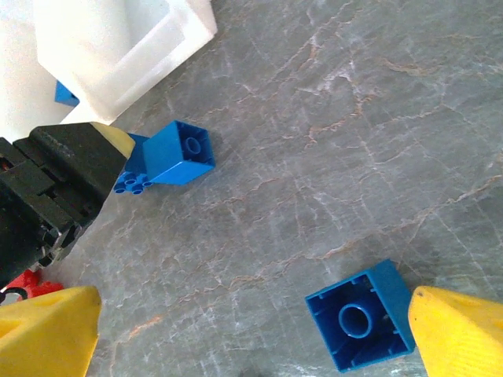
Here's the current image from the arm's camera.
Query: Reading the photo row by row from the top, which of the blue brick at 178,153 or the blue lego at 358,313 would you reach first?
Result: the blue brick
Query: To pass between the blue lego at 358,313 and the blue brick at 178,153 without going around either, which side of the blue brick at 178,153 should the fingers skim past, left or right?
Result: right
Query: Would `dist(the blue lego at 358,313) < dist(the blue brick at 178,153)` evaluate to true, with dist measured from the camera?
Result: yes
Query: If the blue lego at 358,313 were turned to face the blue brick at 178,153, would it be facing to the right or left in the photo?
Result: left
